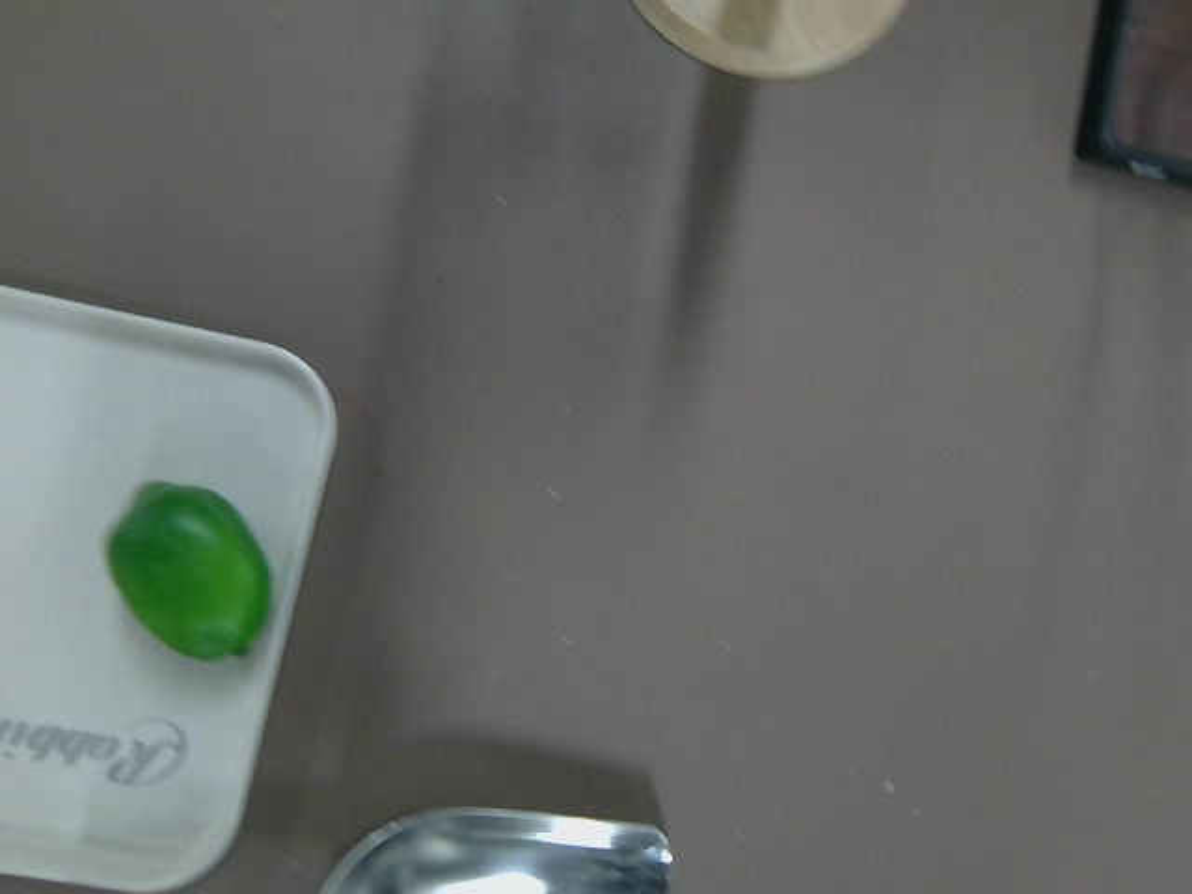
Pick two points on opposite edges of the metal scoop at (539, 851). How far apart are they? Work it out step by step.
True size ≈ 13.0 cm
Opposite edges: (352, 851), (667, 851)
Size in the image = 667 - 352 = 315 px
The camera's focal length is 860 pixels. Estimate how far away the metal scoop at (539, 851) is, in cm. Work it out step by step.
Distance from the camera = focal length * true size / size in the image = 860 * 13.0 / 315 = 35.5 cm
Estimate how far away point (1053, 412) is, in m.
0.407
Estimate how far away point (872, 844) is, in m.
0.384
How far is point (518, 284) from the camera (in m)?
0.375
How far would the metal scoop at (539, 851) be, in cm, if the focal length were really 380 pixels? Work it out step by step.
Distance from the camera = focal length * true size / size in the image = 380 * 13.0 / 315 = 15.7 cm
